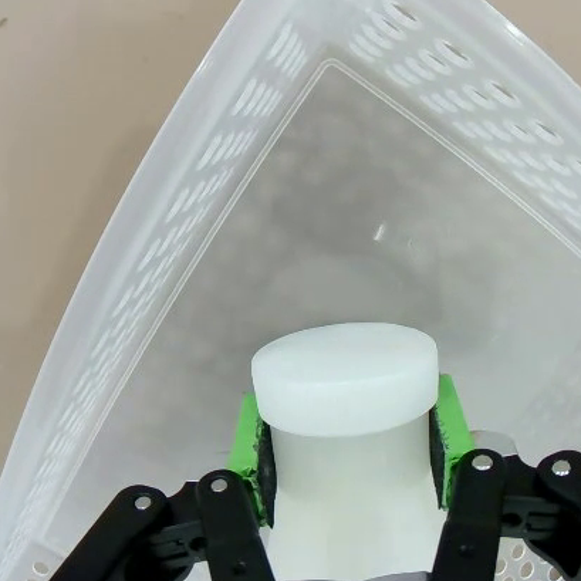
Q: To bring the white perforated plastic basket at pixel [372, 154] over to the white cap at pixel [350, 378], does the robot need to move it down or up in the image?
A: down
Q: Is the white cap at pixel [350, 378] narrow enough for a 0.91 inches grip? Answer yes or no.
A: no
